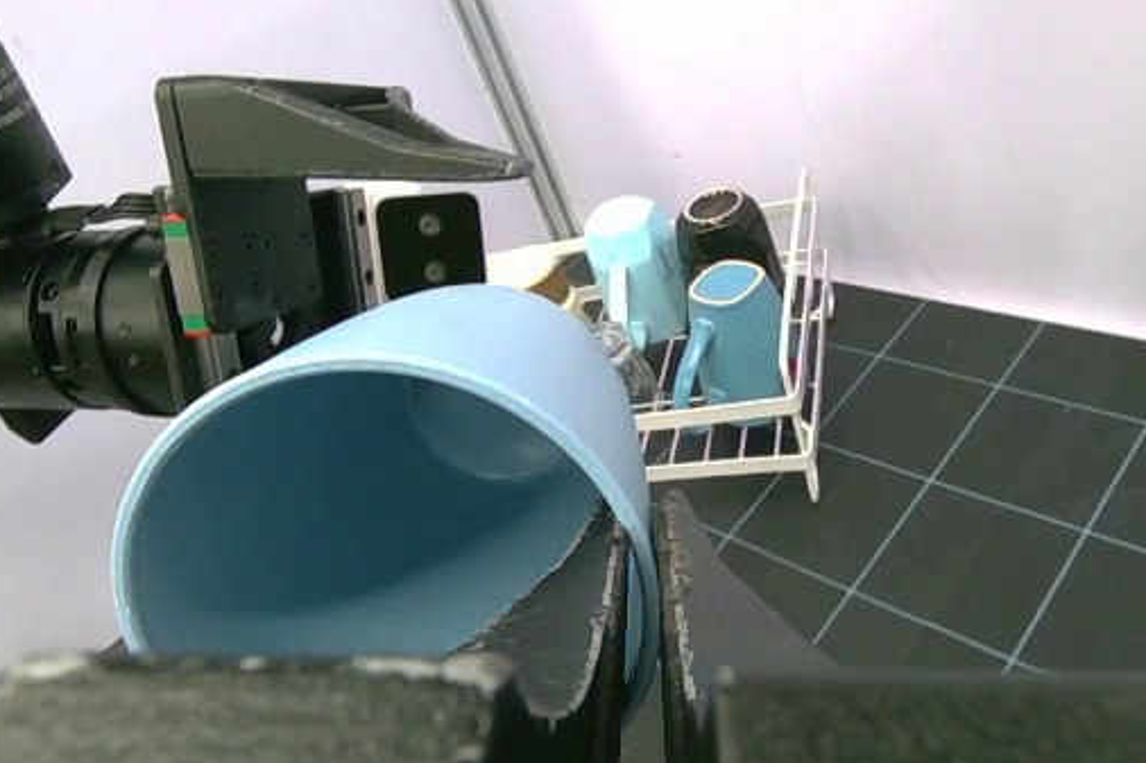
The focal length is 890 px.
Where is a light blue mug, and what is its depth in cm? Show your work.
Pixel: (725, 333)
Edges: (692, 334), (782, 331)
Size in pixels = sqrt((782 - 692)^2 + (334 - 331)^2) = 90 px
Real size: about 6.3 cm
Depth = focal length * real size / size in pixels = 890 * 6.3 / 90 = 62.3 cm
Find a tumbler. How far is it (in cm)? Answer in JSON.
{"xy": [386, 481], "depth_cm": 18.4}
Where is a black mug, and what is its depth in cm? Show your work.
Pixel: (725, 225)
Edges: (678, 239), (773, 239)
Size in pixels = 773 - 678 = 95 px
Real size: about 7.4 cm
Depth = focal length * real size / size in pixels = 890 * 7.4 / 95 = 69.3 cm
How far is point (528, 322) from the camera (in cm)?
15.4
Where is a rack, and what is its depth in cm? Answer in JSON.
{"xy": [759, 413], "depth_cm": 58.3}
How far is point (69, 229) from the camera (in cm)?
26.3
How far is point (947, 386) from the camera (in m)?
0.70
